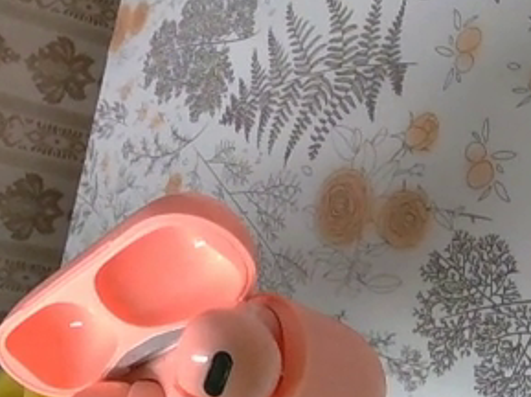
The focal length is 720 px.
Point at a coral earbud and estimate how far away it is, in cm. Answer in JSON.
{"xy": [228, 372], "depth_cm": 9.7}
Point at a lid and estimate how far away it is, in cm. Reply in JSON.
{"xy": [179, 261], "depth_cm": 11.3}
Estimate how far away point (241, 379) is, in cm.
9.8
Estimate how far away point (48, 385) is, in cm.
13.7
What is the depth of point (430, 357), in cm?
29.5
